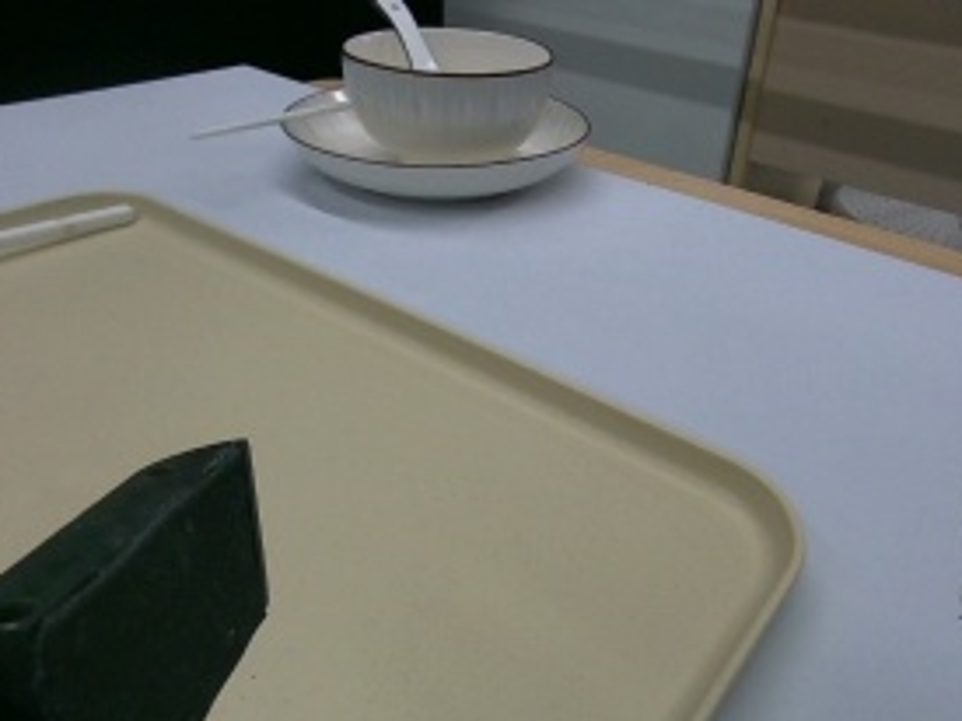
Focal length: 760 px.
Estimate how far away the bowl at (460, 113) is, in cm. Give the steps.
Real size ≈ 10.4 cm
Edge pixels: (348, 94), (547, 94)
Size in pixels = 547 - 348 = 199 px
Depth = focal length · real size / size in pixels = 760 · 10.4 / 199 = 39.7 cm
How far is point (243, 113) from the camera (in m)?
0.539
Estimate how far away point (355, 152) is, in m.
0.441
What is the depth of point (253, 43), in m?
1.080
